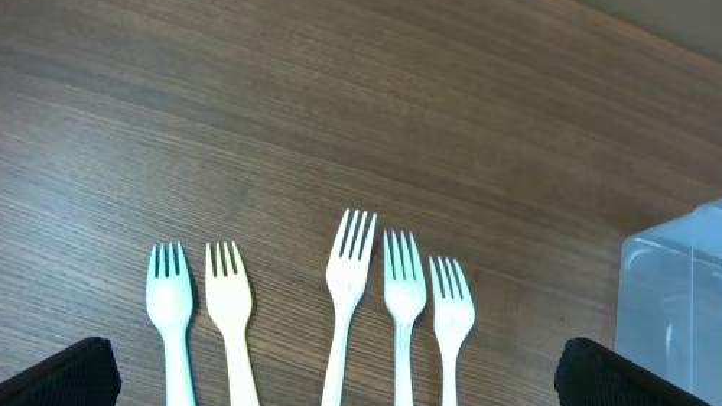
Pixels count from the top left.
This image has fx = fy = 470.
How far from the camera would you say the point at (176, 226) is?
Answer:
approximately 293 mm
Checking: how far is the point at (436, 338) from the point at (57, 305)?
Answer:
approximately 231 mm
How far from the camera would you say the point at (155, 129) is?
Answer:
approximately 310 mm
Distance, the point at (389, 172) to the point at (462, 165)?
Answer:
approximately 59 mm
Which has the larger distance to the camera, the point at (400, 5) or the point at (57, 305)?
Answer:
the point at (400, 5)
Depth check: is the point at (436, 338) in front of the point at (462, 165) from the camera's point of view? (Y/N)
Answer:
Y
